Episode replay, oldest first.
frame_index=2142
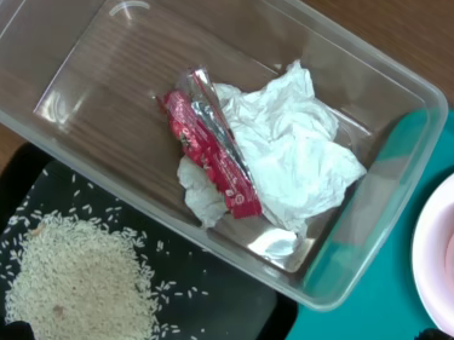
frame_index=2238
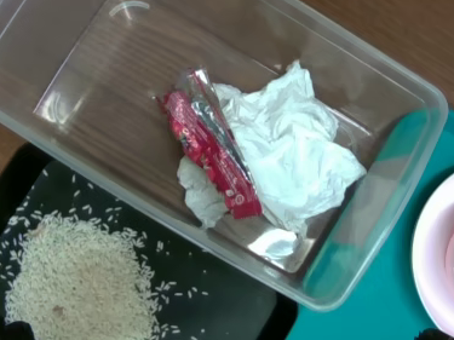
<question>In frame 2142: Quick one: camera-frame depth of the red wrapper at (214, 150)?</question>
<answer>about 32.3 centimetres</answer>
